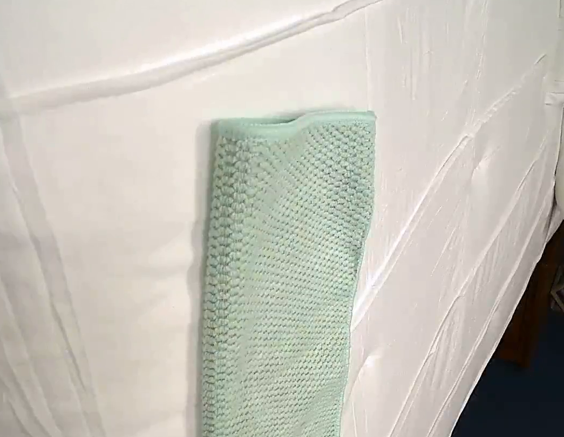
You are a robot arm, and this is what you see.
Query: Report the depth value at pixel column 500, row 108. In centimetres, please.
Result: 78.2 cm
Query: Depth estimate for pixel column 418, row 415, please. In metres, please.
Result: 0.702 m
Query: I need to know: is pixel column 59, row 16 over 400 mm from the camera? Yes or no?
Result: no
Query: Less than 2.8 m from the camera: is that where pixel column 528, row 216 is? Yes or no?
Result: yes
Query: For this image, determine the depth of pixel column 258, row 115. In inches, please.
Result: 9.8 in
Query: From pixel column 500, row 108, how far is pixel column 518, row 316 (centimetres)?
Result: 149.7 cm
